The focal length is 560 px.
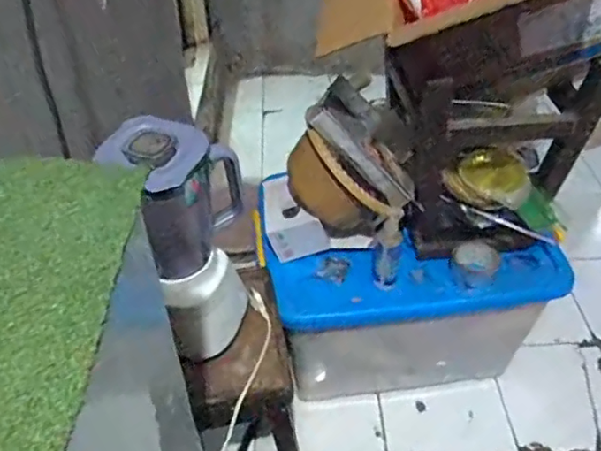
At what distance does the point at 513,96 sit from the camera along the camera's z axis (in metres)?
1.026

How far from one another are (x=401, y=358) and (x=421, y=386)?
0.265 feet

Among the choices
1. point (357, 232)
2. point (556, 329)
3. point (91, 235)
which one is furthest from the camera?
point (556, 329)

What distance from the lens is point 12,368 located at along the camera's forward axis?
1.020ft

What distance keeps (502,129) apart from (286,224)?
46.1 centimetres

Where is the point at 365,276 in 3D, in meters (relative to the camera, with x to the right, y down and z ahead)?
(0.136, 0.106, 1.173)

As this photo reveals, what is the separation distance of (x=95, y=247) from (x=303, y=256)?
80.9 cm

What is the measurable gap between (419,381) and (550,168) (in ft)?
2.018

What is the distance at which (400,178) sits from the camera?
1127mm

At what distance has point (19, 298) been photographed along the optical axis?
34.5 centimetres

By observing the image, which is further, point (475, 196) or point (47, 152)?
point (475, 196)

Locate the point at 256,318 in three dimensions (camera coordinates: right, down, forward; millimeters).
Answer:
(-79, 169, 1019)

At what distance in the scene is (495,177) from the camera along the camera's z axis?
1129mm

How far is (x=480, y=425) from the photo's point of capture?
1355 mm

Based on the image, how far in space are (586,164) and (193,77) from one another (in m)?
1.598

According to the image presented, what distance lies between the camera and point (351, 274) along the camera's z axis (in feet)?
3.934

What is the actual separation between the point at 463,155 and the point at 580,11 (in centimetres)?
34.9

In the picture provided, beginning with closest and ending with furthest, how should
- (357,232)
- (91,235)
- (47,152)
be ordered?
1. (91,235)
2. (47,152)
3. (357,232)

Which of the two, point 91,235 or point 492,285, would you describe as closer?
point 91,235

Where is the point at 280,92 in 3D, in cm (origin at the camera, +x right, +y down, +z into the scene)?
(-8.9, -60.1, 253.5)

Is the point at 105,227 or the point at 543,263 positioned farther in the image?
the point at 543,263

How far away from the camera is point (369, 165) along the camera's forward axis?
104.6cm

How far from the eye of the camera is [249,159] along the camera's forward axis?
2.146 metres
